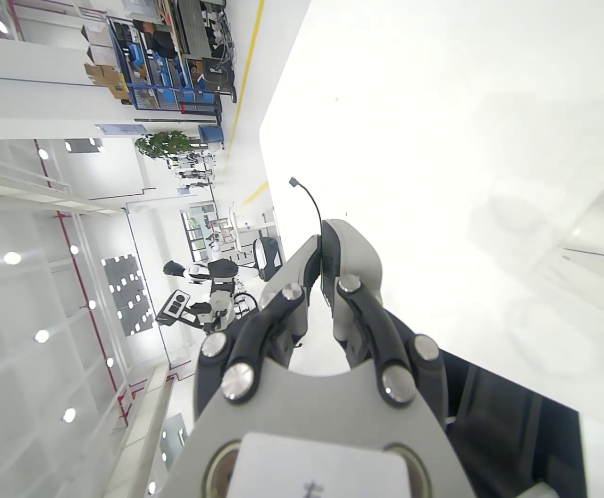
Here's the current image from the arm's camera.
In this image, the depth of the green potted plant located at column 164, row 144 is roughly 5.0 m.
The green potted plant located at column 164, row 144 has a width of 0.6 m.
